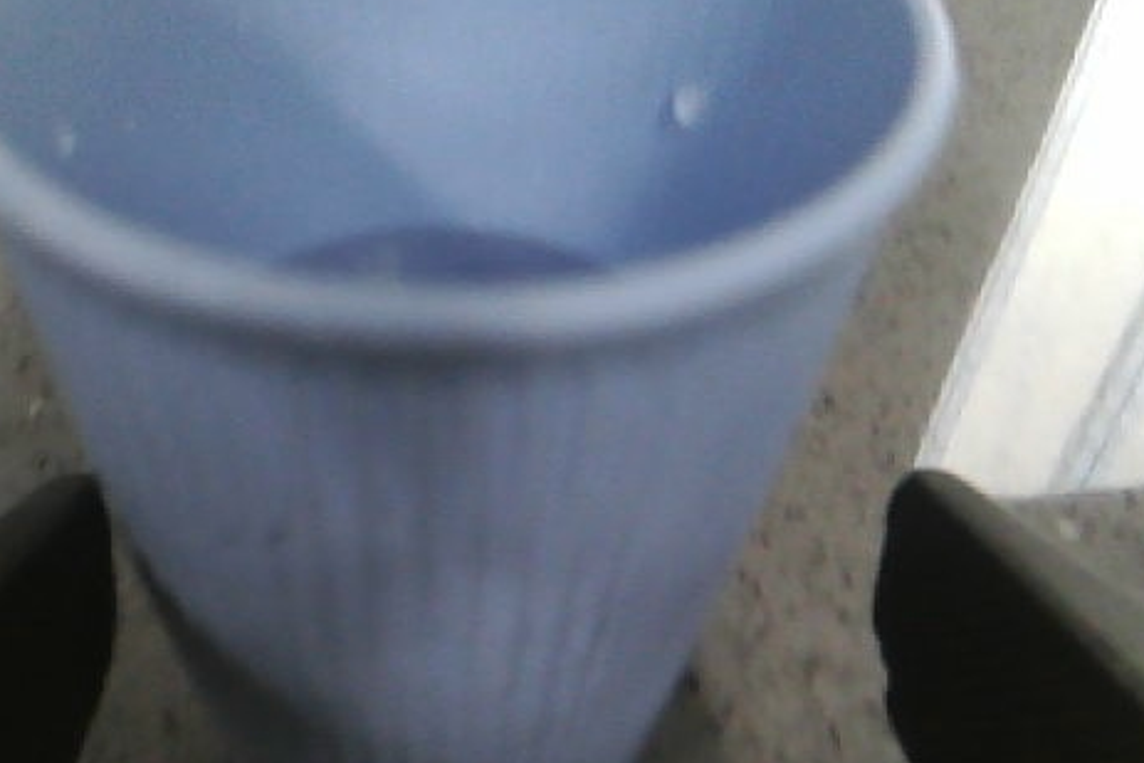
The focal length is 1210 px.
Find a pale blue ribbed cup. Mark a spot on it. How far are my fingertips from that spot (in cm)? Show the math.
Where the fingertips would meet: pixel (530, 561), depth ≈ 11.7 cm
Pale blue ribbed cup: pixel (438, 151), depth ≈ 15.1 cm
Ahead = object depth - fingertip depth = 15.1 - 11.7 = 3.4 cm
Right of the fingertips ≈ -1.1 cm
Down from the fingertips ≈ -4.1 cm
Distance = √(ahead² + right² + down²) = √(3.4² + (-1.1)² + (-4.1)²) = 5.4 cm
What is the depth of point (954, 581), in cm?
9.5
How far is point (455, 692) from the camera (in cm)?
10.5
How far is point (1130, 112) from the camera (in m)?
0.29
